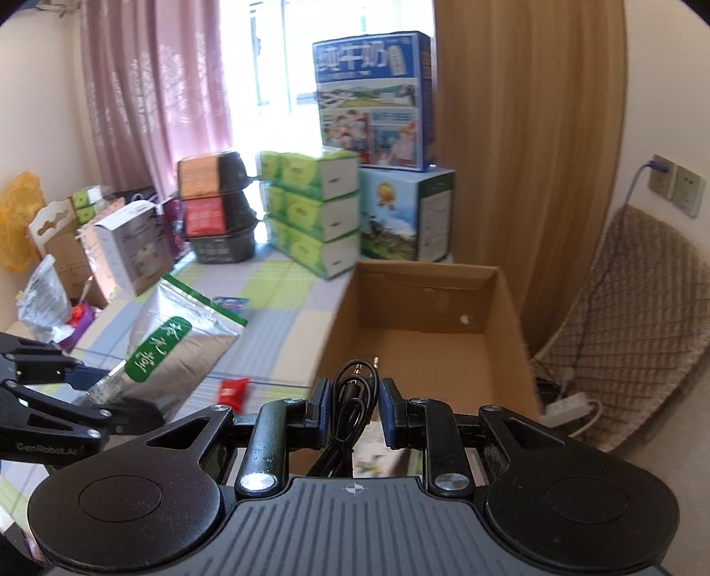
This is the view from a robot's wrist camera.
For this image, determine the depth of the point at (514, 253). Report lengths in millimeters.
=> 794
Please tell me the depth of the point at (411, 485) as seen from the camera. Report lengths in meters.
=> 0.057
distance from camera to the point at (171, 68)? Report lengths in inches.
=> 45.3
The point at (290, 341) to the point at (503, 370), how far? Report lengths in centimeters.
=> 33.5
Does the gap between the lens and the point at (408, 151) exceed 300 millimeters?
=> yes
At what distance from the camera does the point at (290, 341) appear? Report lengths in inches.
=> 21.4
